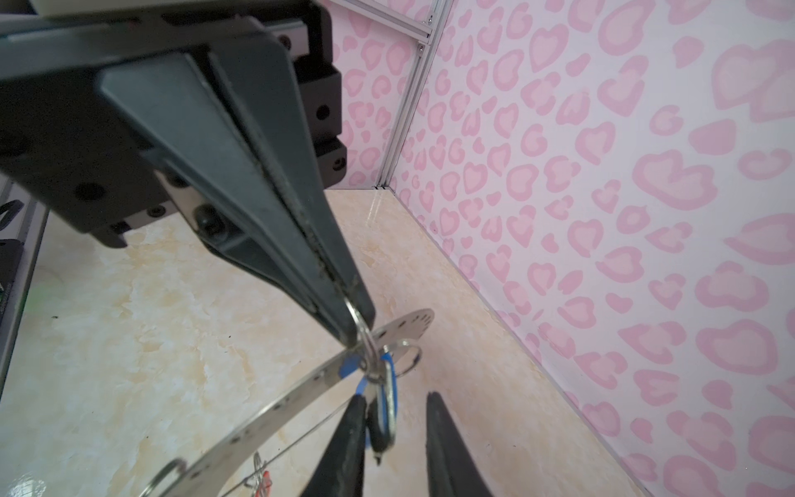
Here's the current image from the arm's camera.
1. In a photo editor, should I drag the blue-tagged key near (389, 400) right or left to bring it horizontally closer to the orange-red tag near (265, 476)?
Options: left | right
left
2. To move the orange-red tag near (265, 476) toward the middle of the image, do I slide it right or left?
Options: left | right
right
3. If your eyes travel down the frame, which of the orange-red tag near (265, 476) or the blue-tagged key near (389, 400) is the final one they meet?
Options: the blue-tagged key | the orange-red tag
the orange-red tag
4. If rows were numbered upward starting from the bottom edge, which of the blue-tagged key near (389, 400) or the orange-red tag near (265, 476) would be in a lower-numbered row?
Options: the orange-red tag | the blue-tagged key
the orange-red tag
